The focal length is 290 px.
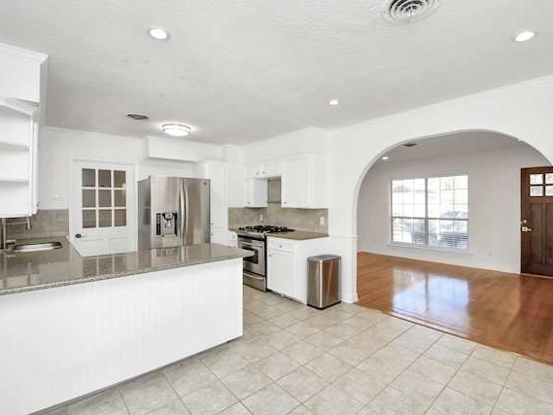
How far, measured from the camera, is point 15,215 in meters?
2.19

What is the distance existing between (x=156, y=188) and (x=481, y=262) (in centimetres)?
635

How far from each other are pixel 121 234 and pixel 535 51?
17.6 ft

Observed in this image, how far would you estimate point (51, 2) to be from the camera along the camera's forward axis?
161cm

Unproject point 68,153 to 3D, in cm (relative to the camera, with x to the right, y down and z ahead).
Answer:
(-294, -77, 424)

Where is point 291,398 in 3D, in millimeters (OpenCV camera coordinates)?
(108, 1361, 2047)

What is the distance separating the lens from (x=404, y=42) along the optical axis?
1.90 metres

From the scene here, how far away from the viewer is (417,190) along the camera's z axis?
22.6 ft

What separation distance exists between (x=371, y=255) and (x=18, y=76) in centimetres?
718

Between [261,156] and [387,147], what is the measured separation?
7.21 feet

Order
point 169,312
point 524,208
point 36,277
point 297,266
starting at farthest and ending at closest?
point 524,208 > point 297,266 > point 169,312 > point 36,277

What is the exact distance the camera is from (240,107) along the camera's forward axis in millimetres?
3270

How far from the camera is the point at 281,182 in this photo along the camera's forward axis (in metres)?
4.93

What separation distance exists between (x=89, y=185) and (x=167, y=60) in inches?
122

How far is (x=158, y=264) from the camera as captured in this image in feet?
7.46

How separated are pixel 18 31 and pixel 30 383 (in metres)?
2.21

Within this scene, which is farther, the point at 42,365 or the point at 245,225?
the point at 245,225

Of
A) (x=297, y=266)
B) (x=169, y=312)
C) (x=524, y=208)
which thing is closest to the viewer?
(x=169, y=312)

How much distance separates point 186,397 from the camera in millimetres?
2087

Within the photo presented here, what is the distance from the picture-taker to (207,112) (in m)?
3.46

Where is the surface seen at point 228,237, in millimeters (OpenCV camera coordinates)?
(-859, 549, 5316)

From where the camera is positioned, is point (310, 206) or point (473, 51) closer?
point (473, 51)

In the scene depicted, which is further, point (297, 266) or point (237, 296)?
point (297, 266)
